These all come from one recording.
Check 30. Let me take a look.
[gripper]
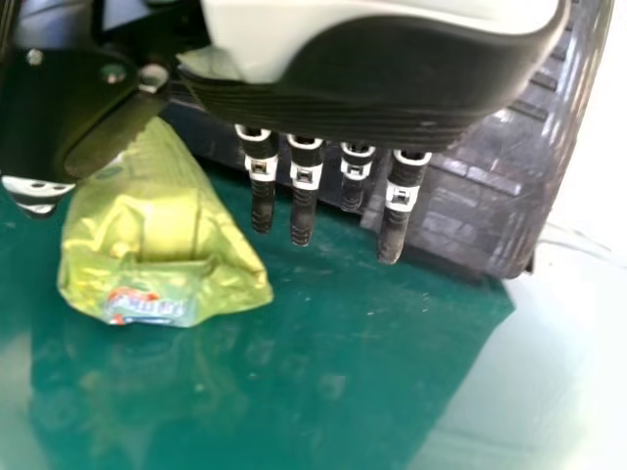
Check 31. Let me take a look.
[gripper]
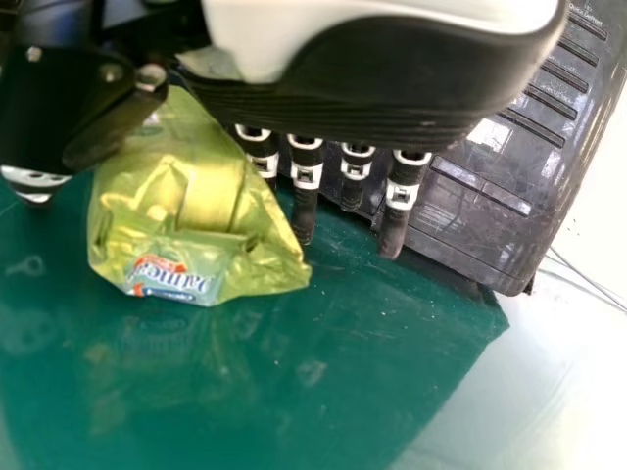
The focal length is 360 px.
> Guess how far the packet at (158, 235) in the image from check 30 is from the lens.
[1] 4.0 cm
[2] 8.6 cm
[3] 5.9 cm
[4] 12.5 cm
[2] 8.6 cm
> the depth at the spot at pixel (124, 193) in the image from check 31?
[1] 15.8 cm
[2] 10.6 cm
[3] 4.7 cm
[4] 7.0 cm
[4] 7.0 cm
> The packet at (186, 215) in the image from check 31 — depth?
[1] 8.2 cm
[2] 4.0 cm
[1] 8.2 cm
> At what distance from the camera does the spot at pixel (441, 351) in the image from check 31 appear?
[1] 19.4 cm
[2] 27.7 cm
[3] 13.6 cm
[3] 13.6 cm
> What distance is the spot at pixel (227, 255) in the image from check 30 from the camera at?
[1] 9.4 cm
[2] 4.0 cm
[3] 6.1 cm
[1] 9.4 cm
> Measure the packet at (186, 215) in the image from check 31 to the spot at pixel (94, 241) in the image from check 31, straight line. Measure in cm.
2.3 cm
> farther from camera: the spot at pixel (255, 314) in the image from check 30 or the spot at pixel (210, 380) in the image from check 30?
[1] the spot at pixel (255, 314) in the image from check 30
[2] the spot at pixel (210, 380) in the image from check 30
[1] the spot at pixel (255, 314) in the image from check 30
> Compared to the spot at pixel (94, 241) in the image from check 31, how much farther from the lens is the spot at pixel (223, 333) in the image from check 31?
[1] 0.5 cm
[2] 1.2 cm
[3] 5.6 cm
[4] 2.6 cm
[4] 2.6 cm
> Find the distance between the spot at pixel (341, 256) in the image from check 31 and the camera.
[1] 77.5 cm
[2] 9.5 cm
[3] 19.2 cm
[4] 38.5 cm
[3] 19.2 cm
